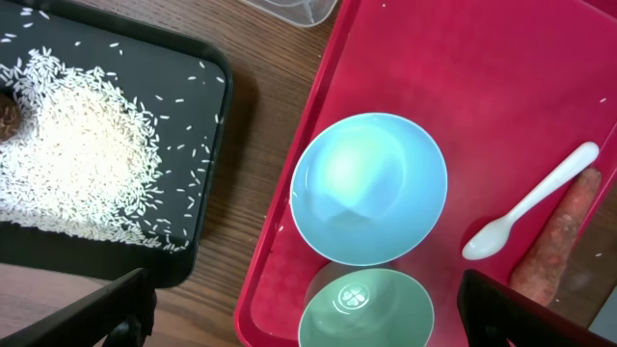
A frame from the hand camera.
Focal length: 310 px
Question: I'd like to know which is nearer the camera: the white plastic spoon at (530,201) or point (16,251).
Answer: I'd say point (16,251).

Question: Is the light-blue bowl at (369,188) less than 40 centimeters away from where the picture was taken? True or false?
Answer: true

Question: Does the pale-green bowl at (366,310) appear deeper in the image than the loose white rice grains at (78,145)? True or false?
Answer: true

Question: So how far away from us is point (68,318) in this picture? Report lengths in centimeters. Round it.
Answer: About 6 centimeters.

Question: Distance of the orange-brown carrot-like stick at (558,236) from the lens? Report lengths in centimeters. Round it.
Answer: That's 30 centimeters.

